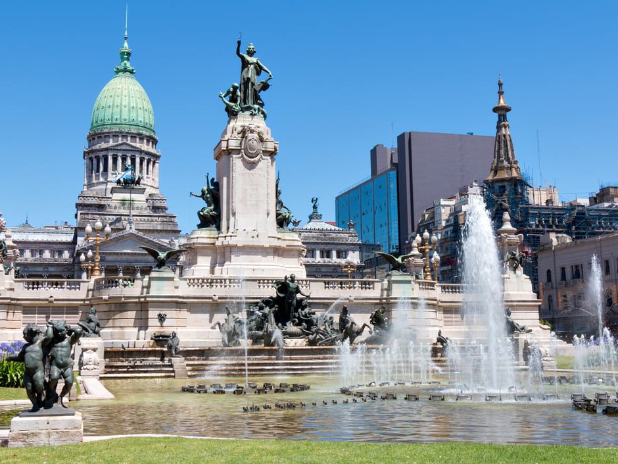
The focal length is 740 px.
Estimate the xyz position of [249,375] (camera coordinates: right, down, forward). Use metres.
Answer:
(-2.46, 5.93, 30.40)

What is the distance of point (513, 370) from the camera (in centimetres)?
3096

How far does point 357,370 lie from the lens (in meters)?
31.5

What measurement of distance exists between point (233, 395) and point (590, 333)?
59055 millimetres

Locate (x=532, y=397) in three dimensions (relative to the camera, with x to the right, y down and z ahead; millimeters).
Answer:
(6439, 4750, 21396)

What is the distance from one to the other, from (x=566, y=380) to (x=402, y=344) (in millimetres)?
10140

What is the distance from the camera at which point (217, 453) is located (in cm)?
1119

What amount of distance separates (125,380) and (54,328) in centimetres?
1621

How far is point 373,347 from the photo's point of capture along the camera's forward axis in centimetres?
3516

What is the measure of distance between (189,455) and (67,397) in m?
9.51

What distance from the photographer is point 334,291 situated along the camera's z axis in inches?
1595

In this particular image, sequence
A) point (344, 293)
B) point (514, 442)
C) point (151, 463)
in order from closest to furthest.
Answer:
point (151, 463) → point (514, 442) → point (344, 293)

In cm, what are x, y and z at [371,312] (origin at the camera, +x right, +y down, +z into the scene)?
(346, 447, 4080)

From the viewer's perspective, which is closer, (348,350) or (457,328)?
(348,350)

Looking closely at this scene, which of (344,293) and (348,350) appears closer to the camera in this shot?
(348,350)

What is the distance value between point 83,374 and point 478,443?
18.5m

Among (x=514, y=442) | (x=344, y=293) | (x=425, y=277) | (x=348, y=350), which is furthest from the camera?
(x=425, y=277)

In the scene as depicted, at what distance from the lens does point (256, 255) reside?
140 feet

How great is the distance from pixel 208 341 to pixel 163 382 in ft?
33.5

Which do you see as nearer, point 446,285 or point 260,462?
point 260,462

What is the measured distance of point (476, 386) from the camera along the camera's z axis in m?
26.0

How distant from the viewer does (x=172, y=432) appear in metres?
14.2

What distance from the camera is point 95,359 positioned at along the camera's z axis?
2742cm
